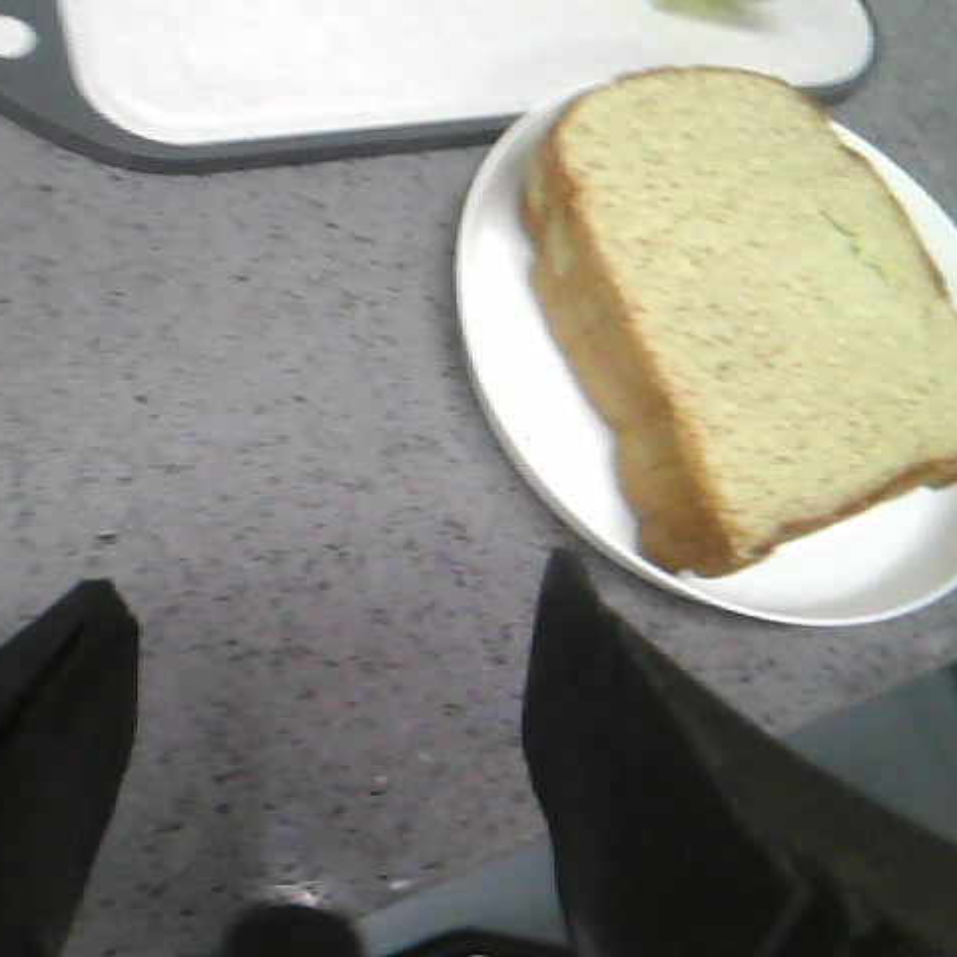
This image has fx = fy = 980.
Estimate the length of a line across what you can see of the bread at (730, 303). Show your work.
True size ≈ 11.0 cm
Endpoints: (573, 368), (912, 229)
Size in the image = √((912 - 573)² + (368 - 229)²) = 366 px
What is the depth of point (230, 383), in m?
0.258
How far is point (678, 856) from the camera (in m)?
0.083
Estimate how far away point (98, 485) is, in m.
0.238
